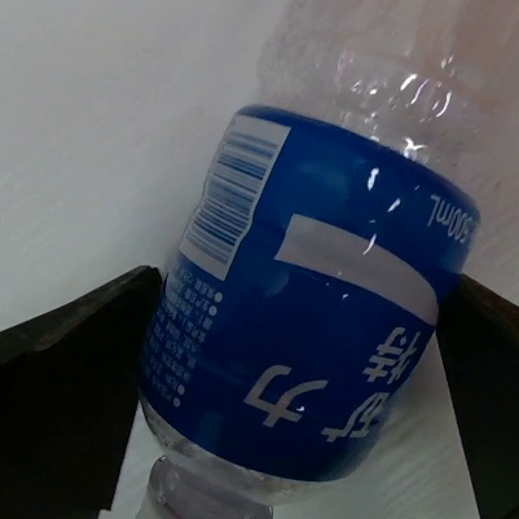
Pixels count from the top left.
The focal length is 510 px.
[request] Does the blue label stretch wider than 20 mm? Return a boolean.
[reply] true
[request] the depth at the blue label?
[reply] The estimated depth of the blue label from the camera is 93 mm.
